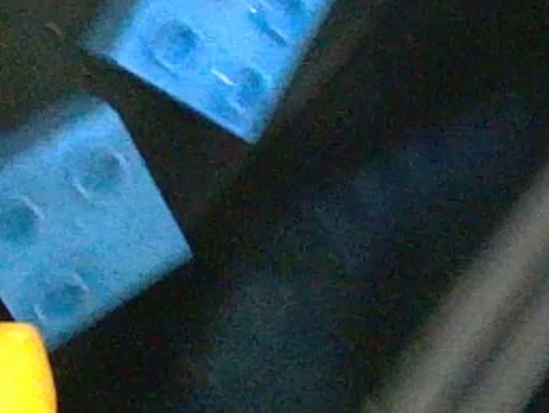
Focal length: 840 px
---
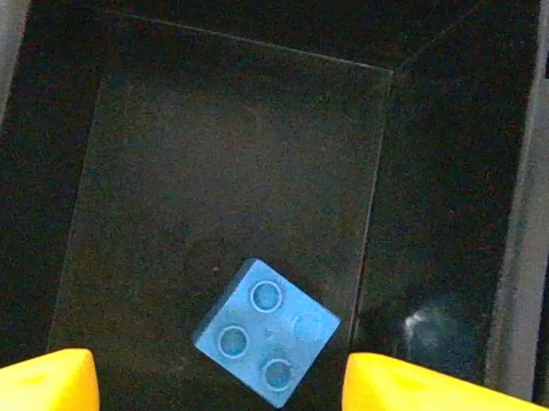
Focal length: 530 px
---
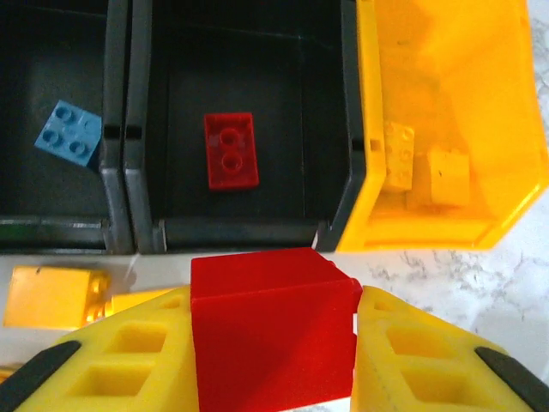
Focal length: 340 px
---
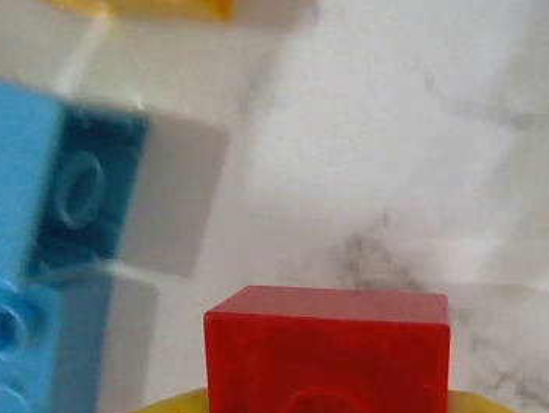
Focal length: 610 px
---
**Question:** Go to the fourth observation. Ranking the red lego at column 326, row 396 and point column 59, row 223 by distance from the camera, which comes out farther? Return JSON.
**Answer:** {"estimate": "point column 59, row 223"}

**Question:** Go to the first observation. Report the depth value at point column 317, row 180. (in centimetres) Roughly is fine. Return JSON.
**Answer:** {"estimate_cm": 16}

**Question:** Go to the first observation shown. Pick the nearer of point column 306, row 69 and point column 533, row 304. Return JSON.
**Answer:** {"estimate": "point column 533, row 304"}

